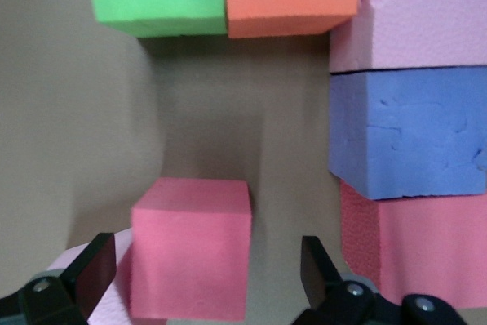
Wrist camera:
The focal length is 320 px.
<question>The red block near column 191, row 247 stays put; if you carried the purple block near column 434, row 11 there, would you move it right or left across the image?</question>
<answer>left</answer>
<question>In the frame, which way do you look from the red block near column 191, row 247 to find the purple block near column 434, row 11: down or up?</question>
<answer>up</answer>
